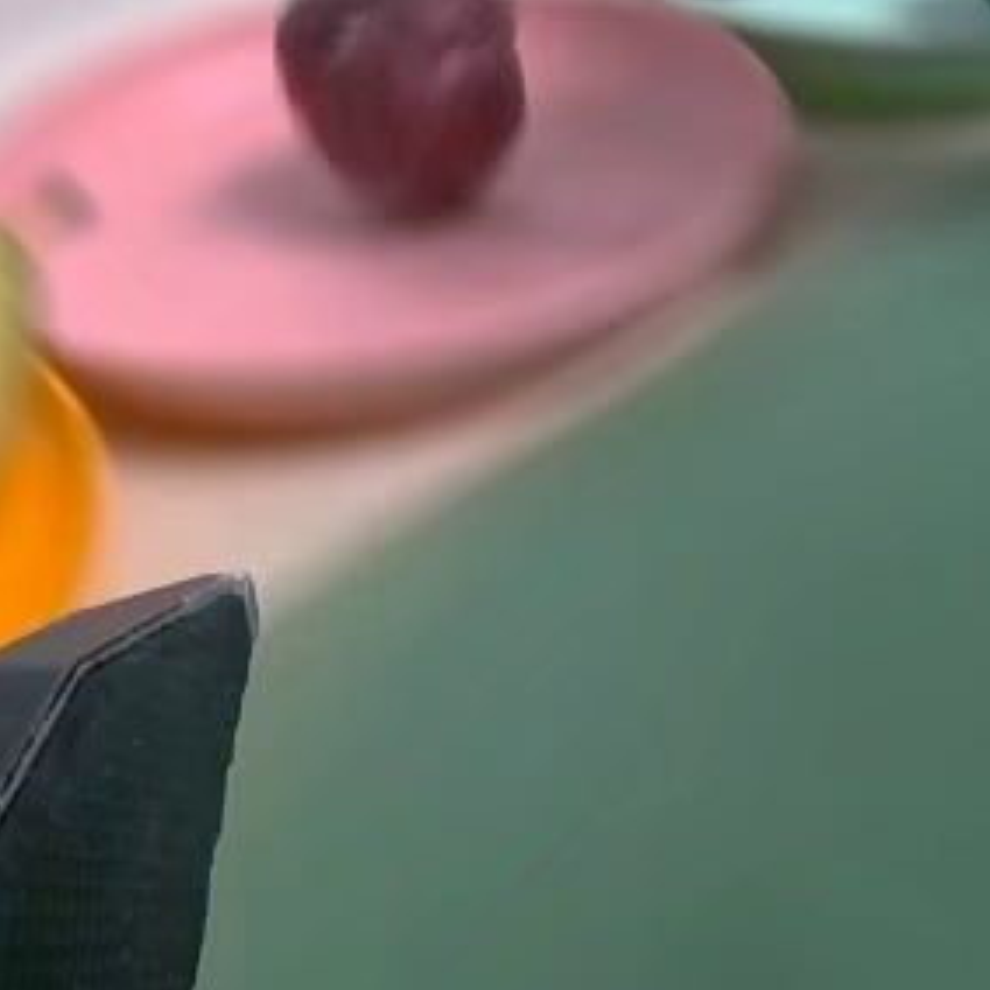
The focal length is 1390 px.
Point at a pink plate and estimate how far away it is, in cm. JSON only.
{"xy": [215, 278], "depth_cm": 32.1}
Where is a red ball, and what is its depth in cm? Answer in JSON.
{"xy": [393, 50], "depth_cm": 30.2}
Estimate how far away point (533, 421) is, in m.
0.273
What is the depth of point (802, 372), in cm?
27.5
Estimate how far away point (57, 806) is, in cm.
6.9
